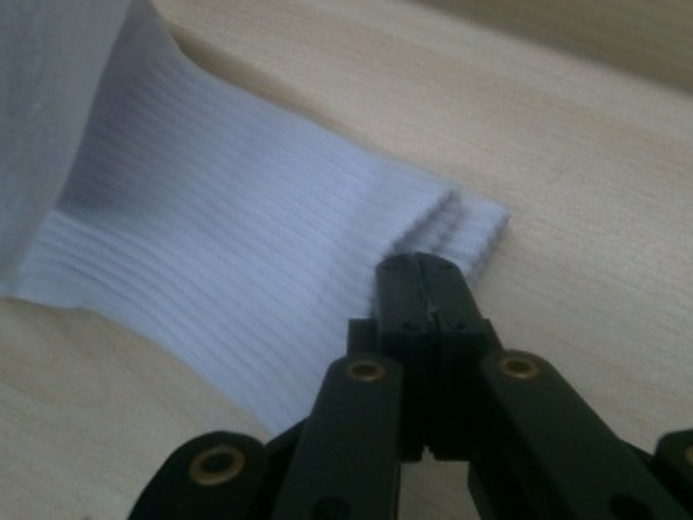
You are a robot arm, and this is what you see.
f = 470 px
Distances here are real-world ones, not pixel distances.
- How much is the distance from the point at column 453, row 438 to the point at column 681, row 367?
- 70mm
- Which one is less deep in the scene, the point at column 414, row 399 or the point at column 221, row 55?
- The point at column 414, row 399
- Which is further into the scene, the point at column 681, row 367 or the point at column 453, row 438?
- The point at column 681, row 367
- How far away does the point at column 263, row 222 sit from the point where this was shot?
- 114mm
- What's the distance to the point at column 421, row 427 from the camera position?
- 72mm
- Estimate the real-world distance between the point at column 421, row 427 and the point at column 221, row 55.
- 121mm
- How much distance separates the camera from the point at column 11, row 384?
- 144mm
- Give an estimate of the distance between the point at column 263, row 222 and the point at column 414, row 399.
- 61mm
